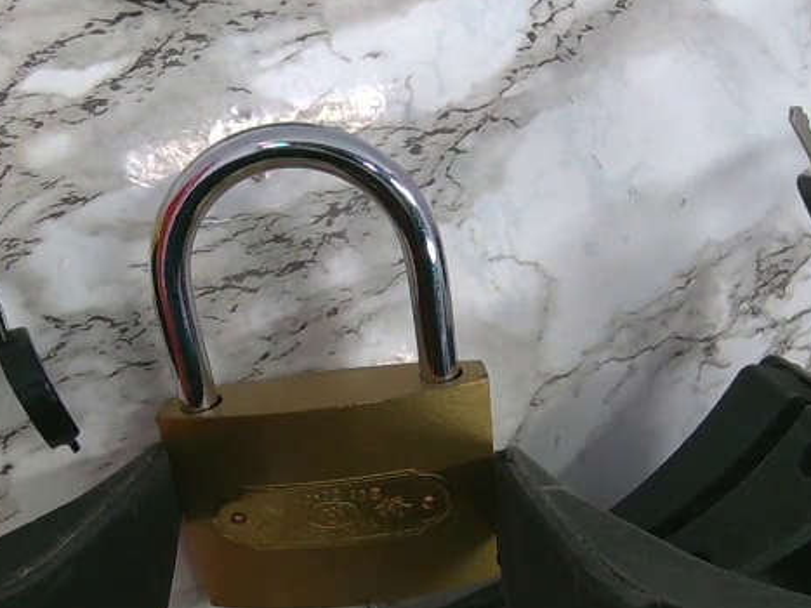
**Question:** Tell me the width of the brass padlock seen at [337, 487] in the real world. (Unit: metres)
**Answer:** Somewhere near 0.05 m.

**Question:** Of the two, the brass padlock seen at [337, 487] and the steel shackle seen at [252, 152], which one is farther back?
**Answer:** My answer is the brass padlock.

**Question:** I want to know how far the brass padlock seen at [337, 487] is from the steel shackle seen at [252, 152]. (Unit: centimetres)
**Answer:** Close to 7 cm.

